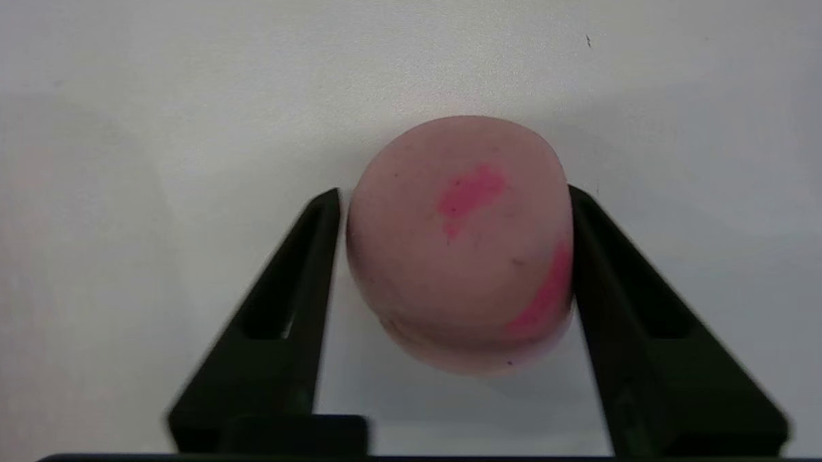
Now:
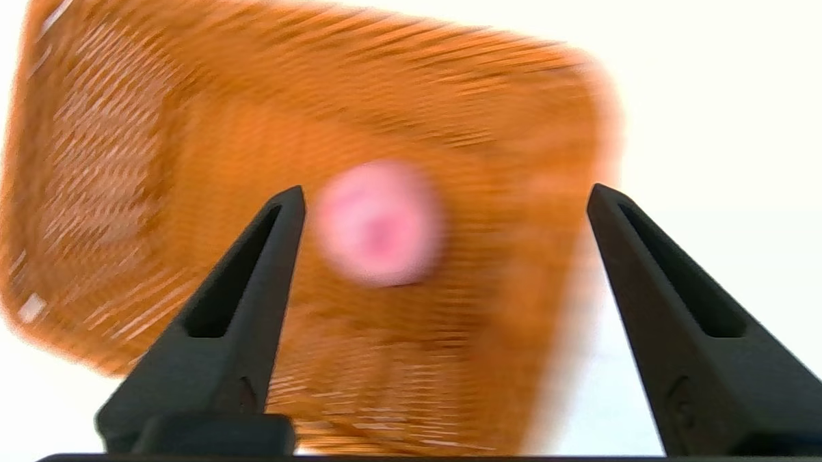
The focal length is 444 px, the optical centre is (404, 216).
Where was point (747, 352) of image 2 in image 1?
on the gripper
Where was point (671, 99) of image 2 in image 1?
[193, 26]
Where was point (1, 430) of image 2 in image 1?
out of view
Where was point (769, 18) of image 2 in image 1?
out of view
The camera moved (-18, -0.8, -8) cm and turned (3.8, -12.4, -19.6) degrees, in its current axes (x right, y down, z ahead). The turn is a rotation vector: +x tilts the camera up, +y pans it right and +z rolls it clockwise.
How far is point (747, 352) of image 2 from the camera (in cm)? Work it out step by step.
In image 1: it moves with the camera, so can't triangulate
Depth ≈ 7.8 cm
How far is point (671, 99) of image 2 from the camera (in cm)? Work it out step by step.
In image 1: (193, 26)
Lens distortion: small
Without the rotation = (193, 26) rotated by (-3.8, 12.4, 19.6) degrees = (366, 31)
Shift in x = 366 - 671 = -305 px
Pixels from centre = 366 - 404 = -38 px
Depth = (focal length · move right - pixels from centre · move ahead) / shift = (444 · (-18) - (-38) · (-8)) / (-305) = (-7992 - 304) / (-305) = -8296 / (-305) = 27.2 cm
